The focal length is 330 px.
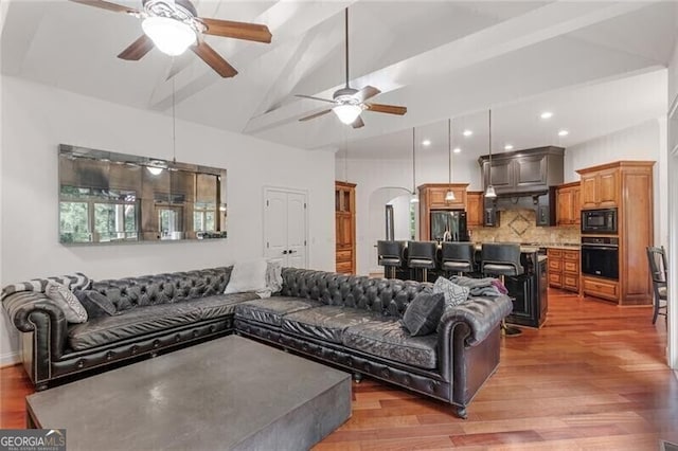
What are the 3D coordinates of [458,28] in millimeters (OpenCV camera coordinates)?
(1311, -2174, 3660)

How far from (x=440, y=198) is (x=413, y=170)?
3.47ft

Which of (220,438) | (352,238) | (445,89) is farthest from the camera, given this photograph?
(352,238)

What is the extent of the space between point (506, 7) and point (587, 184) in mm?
4713

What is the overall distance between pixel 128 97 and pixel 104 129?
0.48 m

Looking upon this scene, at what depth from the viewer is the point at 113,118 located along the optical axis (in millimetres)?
4078

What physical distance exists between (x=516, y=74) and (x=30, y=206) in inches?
221

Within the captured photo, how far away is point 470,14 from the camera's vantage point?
139 inches

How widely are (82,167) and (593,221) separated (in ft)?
25.9

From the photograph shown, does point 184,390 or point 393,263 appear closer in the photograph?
point 184,390

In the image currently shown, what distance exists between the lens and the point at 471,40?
9.56ft

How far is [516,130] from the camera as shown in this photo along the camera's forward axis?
6.25 meters

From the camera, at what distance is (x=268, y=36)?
206 centimetres

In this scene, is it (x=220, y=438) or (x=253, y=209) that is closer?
(x=220, y=438)

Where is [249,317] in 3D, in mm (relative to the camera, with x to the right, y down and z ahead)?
(-1016, 1040, 3773)

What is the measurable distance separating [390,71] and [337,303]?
104 inches

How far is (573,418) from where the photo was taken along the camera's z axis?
7.71 ft

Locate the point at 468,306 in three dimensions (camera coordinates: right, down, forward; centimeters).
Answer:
(97, 61, 249)

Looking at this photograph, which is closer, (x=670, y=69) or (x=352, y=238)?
(x=670, y=69)

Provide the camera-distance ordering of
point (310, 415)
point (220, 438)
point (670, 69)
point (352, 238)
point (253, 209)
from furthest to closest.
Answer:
point (352, 238) → point (253, 209) → point (670, 69) → point (310, 415) → point (220, 438)

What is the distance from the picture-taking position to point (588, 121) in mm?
5730

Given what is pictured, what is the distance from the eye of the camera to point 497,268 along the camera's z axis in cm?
416

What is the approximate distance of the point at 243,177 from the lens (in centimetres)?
549
